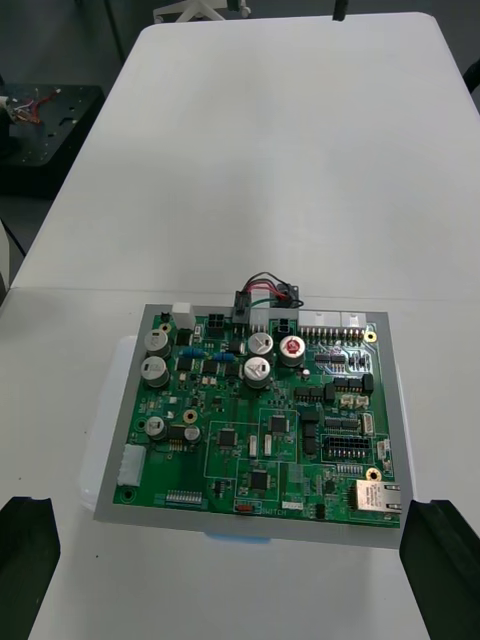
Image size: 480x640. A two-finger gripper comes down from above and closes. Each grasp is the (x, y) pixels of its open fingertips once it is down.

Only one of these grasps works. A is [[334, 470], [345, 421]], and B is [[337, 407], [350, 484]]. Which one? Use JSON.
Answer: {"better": "A", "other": "blocked"}

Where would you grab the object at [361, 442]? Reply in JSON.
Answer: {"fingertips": [[343, 421], [347, 469]]}

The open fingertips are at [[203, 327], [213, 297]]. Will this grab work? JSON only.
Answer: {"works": false, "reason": "blocked"}

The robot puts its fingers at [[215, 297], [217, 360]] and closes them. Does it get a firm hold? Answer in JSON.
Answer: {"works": true}

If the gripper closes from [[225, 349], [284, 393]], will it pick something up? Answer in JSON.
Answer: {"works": true}

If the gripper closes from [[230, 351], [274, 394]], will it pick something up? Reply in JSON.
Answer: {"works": true}

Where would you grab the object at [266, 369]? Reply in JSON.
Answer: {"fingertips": [[255, 404], [262, 328]]}

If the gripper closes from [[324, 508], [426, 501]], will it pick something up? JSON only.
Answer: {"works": true}

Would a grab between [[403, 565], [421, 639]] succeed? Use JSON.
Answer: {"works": false, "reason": "misses"}

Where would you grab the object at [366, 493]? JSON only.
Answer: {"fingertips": [[369, 464], [378, 536]]}

